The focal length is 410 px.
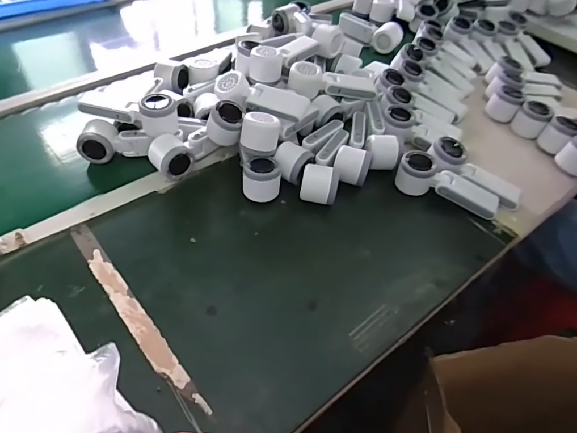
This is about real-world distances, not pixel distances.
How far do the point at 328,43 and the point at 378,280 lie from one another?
500 millimetres

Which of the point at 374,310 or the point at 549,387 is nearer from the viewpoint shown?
the point at 374,310

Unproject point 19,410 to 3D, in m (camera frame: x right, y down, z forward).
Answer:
(-0.254, 0.183, 0.366)

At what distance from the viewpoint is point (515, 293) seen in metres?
1.076

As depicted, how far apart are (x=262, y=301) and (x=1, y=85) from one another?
1.208m

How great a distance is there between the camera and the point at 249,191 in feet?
2.086

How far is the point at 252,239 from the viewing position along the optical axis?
0.595 meters

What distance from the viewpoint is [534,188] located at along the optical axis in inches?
27.24

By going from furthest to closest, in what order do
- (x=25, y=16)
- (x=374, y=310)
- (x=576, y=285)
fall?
(x=25, y=16) → (x=576, y=285) → (x=374, y=310)

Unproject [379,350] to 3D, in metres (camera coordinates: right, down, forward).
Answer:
(0.111, 0.167, 0.510)

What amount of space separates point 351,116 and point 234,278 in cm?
40.5

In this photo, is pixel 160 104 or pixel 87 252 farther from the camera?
pixel 160 104

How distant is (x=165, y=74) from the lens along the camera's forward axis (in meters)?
0.782

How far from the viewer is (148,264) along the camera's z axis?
1.804 ft

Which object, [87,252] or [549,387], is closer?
[87,252]

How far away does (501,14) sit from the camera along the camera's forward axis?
1.072 m

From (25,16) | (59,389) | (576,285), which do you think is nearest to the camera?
(59,389)

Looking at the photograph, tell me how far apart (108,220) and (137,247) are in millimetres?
68

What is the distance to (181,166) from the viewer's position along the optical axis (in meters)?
0.650

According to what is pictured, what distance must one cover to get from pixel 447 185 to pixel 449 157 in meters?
0.051

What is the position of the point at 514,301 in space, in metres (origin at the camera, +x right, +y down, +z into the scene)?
(0.581, 0.220, 1.088)

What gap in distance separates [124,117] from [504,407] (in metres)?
1.177

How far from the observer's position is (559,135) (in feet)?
2.505
